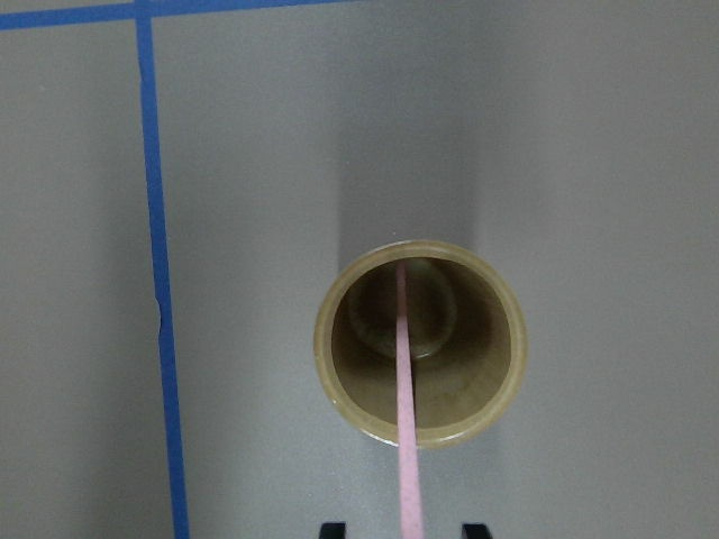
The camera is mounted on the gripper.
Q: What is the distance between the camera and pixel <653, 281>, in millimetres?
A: 317 millimetres
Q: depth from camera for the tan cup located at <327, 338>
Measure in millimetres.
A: 204 millimetres
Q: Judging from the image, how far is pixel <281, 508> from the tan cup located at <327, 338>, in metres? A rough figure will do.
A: 0.18 metres
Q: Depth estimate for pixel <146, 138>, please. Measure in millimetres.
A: 325 millimetres
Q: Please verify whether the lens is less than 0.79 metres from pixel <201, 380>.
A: yes
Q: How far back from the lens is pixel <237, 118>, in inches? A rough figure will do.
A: 13 inches
